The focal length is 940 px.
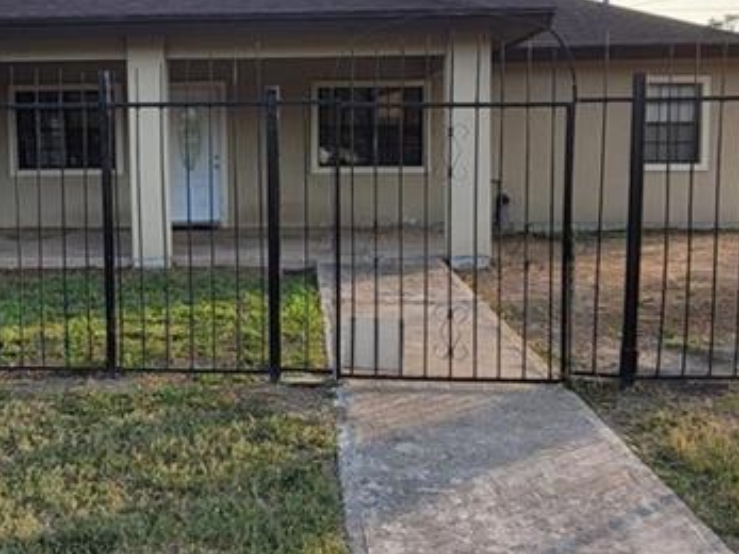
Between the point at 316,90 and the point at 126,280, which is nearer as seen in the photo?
the point at 126,280

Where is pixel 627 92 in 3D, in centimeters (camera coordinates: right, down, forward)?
(368, -274, 1435)

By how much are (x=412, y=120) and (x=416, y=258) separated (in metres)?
3.41

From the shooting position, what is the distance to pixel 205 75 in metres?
13.3

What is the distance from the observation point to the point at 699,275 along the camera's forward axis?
10.4 meters

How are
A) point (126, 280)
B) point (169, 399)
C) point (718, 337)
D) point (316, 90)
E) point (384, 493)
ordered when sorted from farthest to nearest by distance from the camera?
point (316, 90), point (126, 280), point (718, 337), point (169, 399), point (384, 493)

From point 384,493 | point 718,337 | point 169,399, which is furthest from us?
point 718,337

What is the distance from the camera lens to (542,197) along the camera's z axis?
14.9 m

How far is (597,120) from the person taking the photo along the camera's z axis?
48.7 ft

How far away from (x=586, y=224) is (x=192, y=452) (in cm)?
1107

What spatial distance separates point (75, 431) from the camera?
463 centimetres

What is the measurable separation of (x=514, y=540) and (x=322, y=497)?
0.78 metres

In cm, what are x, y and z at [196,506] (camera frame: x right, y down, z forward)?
(-72, 93, 382)

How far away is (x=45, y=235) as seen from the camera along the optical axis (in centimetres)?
1297

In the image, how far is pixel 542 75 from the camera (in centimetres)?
1450

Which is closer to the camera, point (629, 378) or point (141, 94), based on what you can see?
point (629, 378)

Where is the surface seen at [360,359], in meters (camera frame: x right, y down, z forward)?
(-0.10, 0.53, 6.29)

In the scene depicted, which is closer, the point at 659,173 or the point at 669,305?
the point at 669,305

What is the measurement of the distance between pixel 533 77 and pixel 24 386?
35.6 feet

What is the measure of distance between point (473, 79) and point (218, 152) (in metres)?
4.56

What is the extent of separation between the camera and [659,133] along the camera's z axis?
1492cm

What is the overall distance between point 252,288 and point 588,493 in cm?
509

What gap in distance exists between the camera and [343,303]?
27.0 ft
